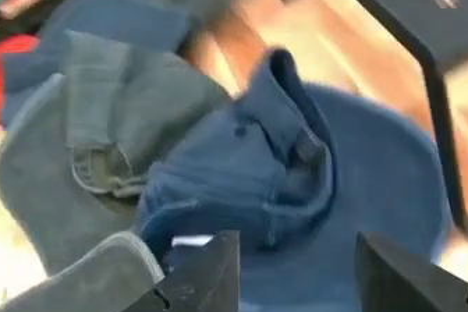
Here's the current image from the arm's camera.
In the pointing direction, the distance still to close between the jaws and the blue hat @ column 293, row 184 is 20.1cm.
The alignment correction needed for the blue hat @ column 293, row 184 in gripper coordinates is 1.3cm right and 6.7cm down.
